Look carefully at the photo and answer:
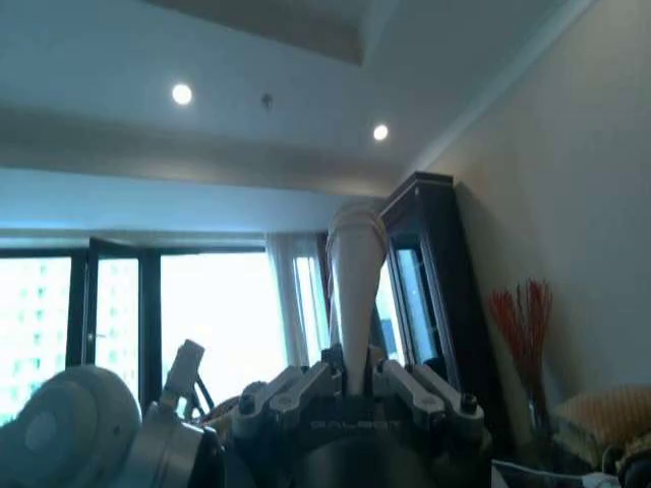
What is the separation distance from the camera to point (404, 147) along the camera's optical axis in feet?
10.369

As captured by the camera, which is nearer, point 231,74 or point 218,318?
point 231,74

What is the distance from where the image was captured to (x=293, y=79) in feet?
7.435

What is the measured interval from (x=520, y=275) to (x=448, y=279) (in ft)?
1.569

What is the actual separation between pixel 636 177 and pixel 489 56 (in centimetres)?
108.1

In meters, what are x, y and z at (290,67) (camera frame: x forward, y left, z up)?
(2.174, 0.256, 0.900)

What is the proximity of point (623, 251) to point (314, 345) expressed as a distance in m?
2.737

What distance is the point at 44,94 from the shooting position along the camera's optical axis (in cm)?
203.1

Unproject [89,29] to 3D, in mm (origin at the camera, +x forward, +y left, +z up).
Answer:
(1744, 1274, 876)

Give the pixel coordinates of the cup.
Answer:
[355,276]

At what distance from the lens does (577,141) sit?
199.3 centimetres

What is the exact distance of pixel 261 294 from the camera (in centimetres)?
386.5

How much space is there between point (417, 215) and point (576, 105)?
1101mm

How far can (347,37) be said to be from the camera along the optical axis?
7.292 feet

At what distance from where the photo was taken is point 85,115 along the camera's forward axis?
2.215 meters

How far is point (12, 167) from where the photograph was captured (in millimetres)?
2119

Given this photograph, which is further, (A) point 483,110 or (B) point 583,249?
(A) point 483,110

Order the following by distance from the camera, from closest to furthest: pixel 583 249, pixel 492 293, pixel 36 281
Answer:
pixel 583 249 → pixel 492 293 → pixel 36 281
